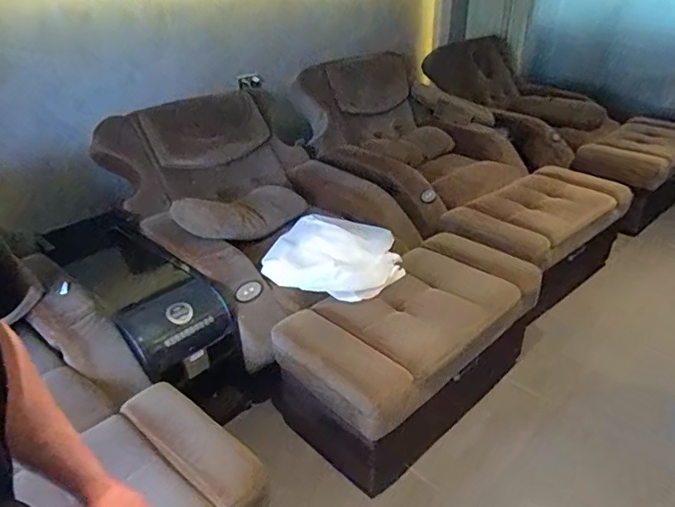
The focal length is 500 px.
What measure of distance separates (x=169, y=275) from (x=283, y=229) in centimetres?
58.8

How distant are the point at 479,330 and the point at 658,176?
1.547 m

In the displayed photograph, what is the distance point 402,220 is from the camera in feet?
6.831

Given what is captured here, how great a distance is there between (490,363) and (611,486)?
21.76 inches

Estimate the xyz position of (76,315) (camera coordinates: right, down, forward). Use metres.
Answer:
(-0.760, 0.180, 1.457)

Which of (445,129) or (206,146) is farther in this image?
(445,129)

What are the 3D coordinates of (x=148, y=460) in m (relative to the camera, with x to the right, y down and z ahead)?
(-0.437, 0.478, 1.154)

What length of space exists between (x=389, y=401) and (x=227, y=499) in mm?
470

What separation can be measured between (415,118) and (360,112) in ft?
1.147

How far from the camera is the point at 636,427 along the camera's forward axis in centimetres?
175.7

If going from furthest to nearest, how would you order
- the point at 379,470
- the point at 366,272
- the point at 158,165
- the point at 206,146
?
the point at 206,146
the point at 158,165
the point at 366,272
the point at 379,470

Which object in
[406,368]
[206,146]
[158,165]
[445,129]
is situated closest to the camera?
[406,368]

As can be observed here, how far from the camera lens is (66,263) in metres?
2.021

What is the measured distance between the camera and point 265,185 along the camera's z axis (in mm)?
2187

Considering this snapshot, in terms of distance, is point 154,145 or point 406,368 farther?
point 154,145

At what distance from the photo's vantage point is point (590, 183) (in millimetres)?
2395

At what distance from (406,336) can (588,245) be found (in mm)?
1201

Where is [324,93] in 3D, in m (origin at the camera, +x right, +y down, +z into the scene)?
(-0.072, -0.873, 2.732)

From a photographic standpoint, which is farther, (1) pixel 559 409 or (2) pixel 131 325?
(1) pixel 559 409

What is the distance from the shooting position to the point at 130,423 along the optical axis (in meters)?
1.243

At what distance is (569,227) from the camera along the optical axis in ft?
7.156

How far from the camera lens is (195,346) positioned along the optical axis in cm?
155.6

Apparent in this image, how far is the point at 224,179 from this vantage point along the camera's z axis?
220.2cm
